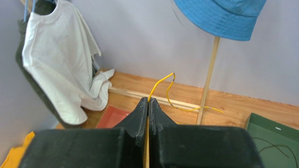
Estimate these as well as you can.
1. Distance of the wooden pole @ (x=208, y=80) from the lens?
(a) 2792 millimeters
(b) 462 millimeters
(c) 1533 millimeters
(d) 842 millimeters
(b) 462 millimeters
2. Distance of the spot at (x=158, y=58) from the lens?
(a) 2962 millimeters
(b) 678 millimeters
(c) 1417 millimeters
(b) 678 millimeters
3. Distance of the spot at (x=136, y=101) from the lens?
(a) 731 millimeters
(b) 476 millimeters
(a) 731 millimeters
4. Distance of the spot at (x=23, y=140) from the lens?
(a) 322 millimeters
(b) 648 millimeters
(b) 648 millimeters
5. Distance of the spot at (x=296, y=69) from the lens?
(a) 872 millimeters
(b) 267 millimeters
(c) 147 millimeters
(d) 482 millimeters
(d) 482 millimeters
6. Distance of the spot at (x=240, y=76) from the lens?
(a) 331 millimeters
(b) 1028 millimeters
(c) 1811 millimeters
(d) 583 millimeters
(d) 583 millimeters
